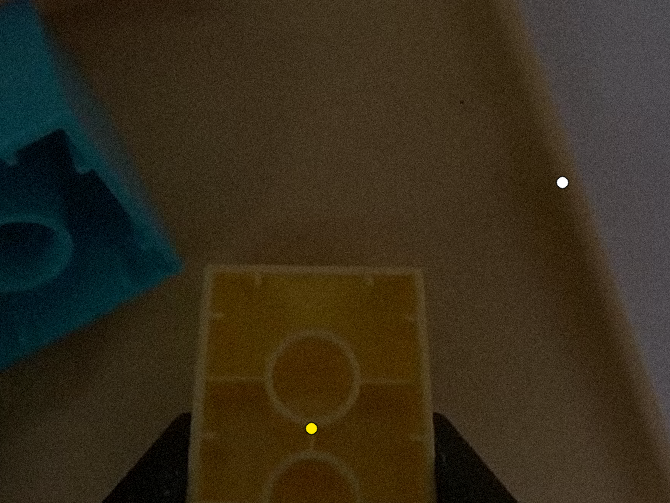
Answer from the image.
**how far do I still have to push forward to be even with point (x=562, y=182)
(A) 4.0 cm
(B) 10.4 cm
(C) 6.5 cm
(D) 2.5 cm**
(D) 2.5 cm

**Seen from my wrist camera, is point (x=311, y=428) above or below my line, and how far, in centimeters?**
up: 1.4 cm

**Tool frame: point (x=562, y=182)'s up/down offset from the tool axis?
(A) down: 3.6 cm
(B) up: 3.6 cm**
(B) up: 3.6 cm

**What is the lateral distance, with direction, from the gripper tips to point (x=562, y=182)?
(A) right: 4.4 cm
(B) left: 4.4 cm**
(A) right: 4.4 cm

